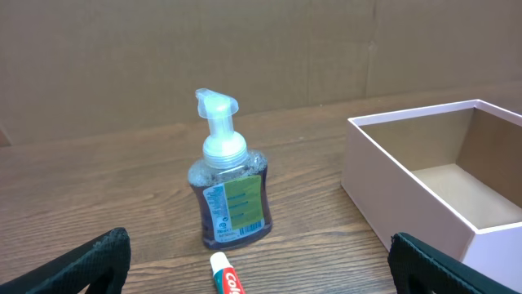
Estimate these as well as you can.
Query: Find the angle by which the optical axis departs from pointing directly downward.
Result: 60°
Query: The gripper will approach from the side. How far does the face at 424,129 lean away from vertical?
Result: 0°
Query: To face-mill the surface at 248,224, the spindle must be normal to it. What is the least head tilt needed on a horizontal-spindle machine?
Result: 0°
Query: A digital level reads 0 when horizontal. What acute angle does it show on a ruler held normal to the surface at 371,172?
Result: 0°
